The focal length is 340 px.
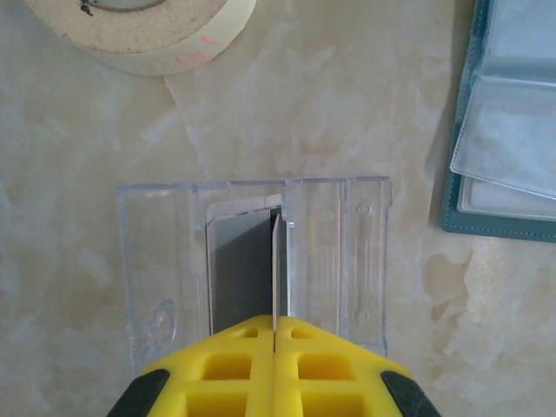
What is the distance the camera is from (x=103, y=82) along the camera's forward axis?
0.188 meters

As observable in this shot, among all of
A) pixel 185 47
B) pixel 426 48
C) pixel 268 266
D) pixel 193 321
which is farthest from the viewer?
pixel 193 321

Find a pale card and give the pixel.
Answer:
[274,261]

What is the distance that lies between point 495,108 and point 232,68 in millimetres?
138

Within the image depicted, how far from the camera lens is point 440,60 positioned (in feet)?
0.588

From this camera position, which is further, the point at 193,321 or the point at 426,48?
the point at 193,321

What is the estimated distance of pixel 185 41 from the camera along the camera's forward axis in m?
0.151

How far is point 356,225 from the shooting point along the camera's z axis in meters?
0.191

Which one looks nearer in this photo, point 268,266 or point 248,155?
point 268,266

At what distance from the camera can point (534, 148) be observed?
0.172 m

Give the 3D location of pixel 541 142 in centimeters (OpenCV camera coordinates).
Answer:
(13.7, -3.5, 17.2)

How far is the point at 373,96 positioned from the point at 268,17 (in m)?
0.070

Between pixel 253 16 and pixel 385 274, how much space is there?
0.520 ft

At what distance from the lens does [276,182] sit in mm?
191

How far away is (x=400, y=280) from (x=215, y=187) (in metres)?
0.118

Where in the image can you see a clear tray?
[334,252]

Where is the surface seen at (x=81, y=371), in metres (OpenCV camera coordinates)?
(-0.119, 0.099, 0.210)

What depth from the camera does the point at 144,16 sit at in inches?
5.86

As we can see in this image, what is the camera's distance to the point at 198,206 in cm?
19.4
